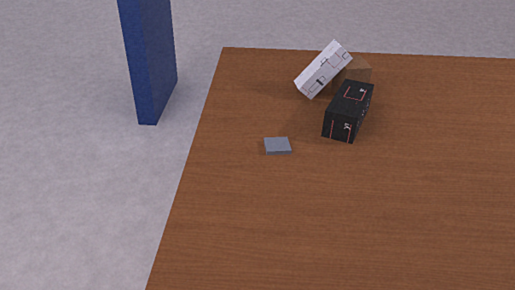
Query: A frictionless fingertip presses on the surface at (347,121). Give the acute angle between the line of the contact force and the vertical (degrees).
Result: 90
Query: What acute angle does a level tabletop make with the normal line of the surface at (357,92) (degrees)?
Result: 90
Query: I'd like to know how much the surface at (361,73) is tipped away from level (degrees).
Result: 90
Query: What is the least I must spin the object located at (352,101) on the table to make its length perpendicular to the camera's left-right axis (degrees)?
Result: 23
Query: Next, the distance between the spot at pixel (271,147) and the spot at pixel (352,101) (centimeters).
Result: 19.5
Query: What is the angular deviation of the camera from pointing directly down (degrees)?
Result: 55
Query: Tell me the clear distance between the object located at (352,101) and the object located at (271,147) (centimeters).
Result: 7.1
